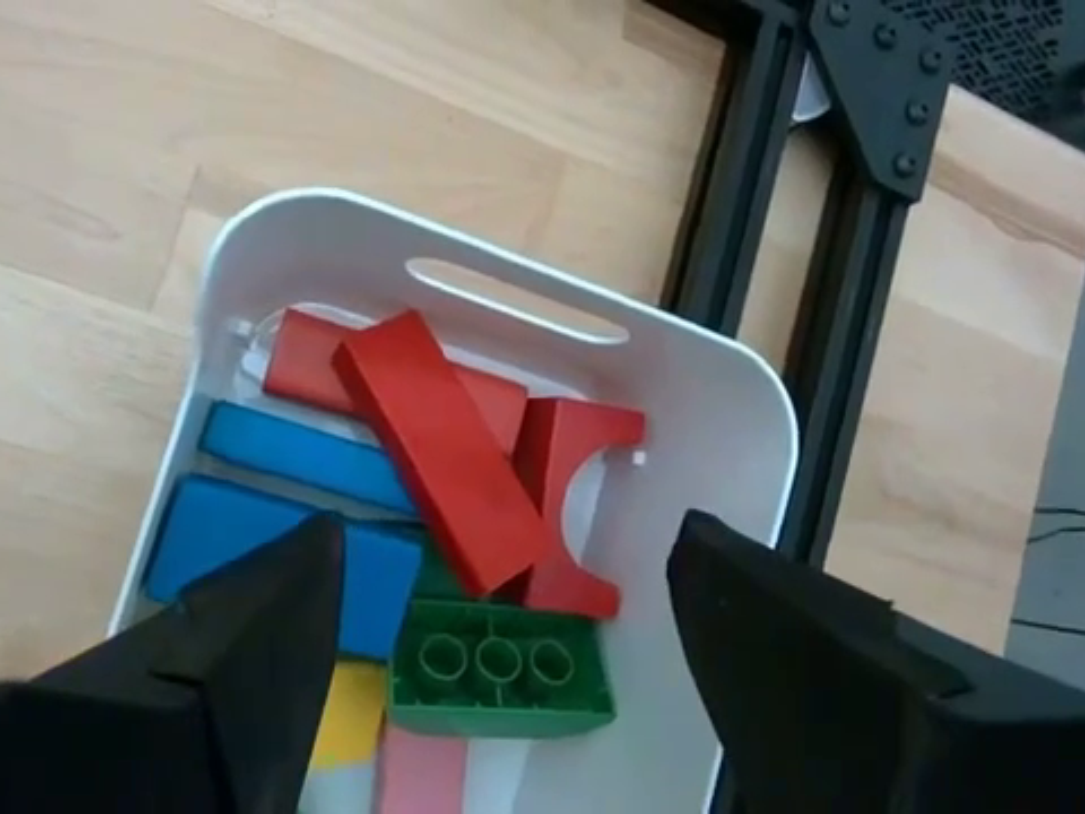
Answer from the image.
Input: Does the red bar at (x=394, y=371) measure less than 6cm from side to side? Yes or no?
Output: yes
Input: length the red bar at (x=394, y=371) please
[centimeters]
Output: roughly 8cm
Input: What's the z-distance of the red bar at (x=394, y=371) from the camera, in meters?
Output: roughly 0.20m
